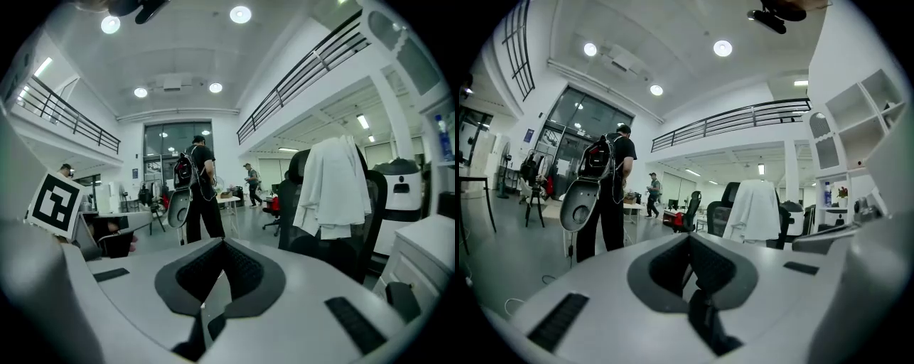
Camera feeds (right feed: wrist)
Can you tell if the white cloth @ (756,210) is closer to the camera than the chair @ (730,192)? Yes
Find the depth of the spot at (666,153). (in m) 3.92 metres
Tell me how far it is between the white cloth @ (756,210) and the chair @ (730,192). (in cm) 19 centimetres
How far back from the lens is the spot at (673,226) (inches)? 73 inches
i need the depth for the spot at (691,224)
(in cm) 184 centimetres
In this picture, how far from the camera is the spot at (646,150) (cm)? 444 centimetres
